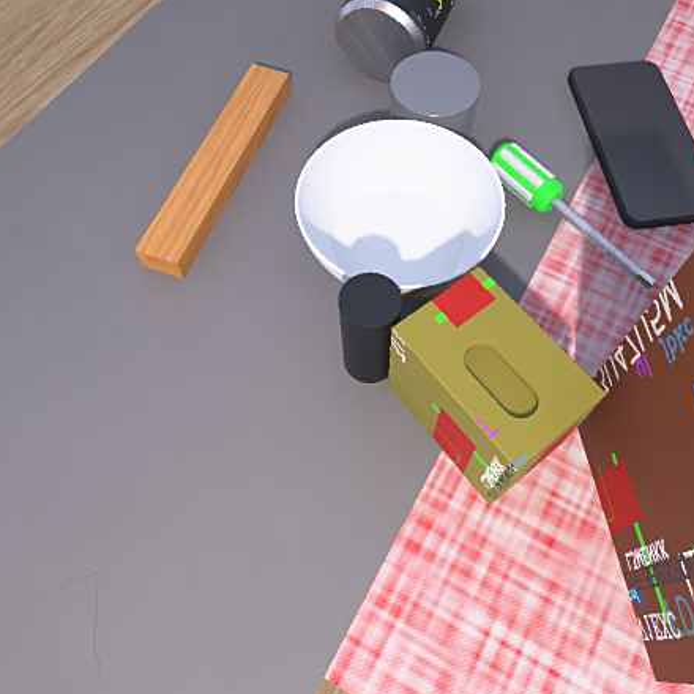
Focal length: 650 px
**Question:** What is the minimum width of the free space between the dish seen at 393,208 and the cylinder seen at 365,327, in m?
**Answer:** 0.005

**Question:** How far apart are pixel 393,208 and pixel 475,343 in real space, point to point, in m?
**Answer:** 0.148

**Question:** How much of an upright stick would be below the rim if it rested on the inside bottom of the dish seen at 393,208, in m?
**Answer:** 0.043

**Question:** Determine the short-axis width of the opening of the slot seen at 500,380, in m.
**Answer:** 0.017

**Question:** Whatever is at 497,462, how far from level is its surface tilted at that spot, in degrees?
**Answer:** 90

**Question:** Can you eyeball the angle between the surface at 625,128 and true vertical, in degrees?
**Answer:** 90

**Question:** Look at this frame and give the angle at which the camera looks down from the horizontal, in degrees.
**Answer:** 65

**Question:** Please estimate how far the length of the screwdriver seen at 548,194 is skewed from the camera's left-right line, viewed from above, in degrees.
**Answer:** 51

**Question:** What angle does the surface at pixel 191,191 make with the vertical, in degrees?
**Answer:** 90

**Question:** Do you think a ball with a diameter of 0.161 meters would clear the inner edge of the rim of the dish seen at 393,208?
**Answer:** No.

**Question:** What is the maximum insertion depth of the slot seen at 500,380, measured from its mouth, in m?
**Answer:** 0.004

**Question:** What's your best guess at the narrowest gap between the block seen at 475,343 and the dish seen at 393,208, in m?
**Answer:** 0.012

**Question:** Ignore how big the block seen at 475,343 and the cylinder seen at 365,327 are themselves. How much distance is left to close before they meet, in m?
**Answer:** 0.004

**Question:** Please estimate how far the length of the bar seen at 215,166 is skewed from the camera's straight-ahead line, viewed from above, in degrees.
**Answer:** 25

